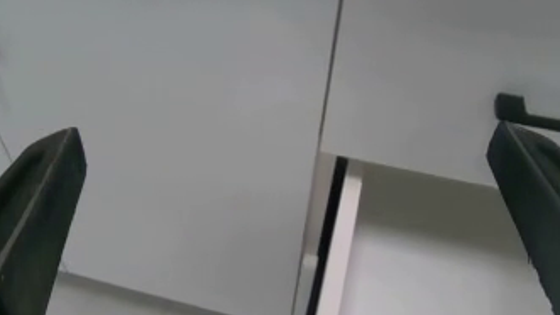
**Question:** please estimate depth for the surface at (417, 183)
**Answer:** From the look of it, the surface at (417, 183) is 74.7 centimetres from the camera.

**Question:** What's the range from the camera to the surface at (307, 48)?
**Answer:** The surface at (307, 48) has a depth from the camera of 45.0 centimetres.

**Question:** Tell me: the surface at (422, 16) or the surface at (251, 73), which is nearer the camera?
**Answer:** Comparing the surface at (422, 16) and the surface at (251, 73), the smaller distance from the camera belongs to the surface at (422, 16).

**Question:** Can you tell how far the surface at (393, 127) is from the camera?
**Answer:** The estimated depth of the surface at (393, 127) from the camera is 49.8 centimetres.

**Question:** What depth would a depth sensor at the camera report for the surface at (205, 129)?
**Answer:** The estimated depth of the surface at (205, 129) from the camera is 54.7 centimetres.

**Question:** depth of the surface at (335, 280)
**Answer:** The depth at the surface at (335, 280) is 49.8 centimetres.

